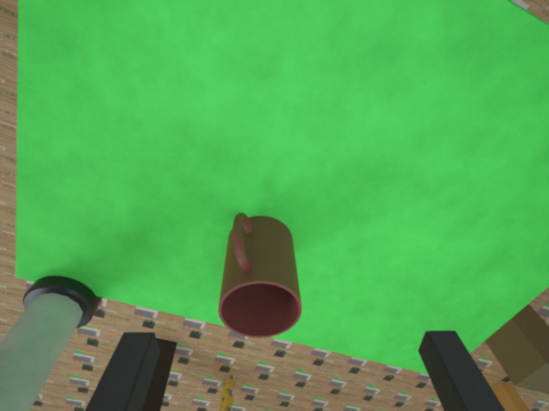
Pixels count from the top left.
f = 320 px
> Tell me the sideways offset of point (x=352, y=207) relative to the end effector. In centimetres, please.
That's 9.3 centimetres right.
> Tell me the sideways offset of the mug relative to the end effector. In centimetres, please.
That's 1.4 centimetres left.
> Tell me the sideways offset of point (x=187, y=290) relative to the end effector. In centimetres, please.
That's 12.6 centimetres left.
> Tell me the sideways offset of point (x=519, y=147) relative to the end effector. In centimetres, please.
That's 27.3 centimetres right.
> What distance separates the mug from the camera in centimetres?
The camera is 31.9 centimetres from the mug.
